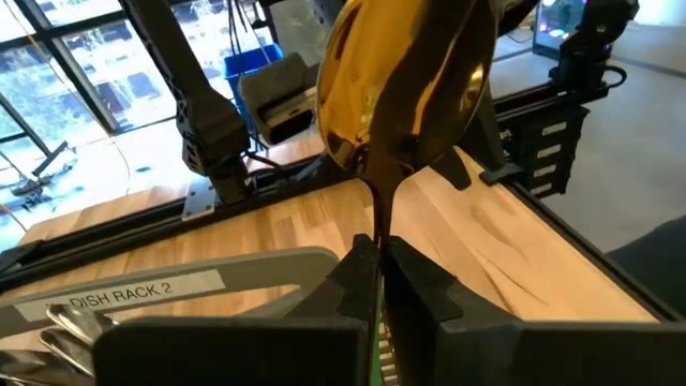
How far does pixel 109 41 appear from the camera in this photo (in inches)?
96.31

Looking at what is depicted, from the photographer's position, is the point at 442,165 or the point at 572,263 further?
the point at 572,263

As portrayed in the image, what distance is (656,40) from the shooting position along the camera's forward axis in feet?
7.131

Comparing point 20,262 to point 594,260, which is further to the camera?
point 20,262

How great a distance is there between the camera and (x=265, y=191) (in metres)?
0.540

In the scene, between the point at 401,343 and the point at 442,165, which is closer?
the point at 401,343

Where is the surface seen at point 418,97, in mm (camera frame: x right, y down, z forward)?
(19, -27, 92)

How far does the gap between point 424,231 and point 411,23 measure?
36.4 cm

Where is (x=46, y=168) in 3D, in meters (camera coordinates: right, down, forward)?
(-2.235, -0.208, 2.561)

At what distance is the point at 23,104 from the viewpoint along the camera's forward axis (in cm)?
245.3

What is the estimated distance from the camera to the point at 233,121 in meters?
0.459

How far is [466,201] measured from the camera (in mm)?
452

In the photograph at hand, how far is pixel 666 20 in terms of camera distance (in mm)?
2171

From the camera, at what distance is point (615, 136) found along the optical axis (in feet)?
4.941

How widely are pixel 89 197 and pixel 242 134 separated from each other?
2.264 meters

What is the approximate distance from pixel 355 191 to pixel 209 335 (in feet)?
1.616

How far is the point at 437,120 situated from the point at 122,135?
3.397 meters
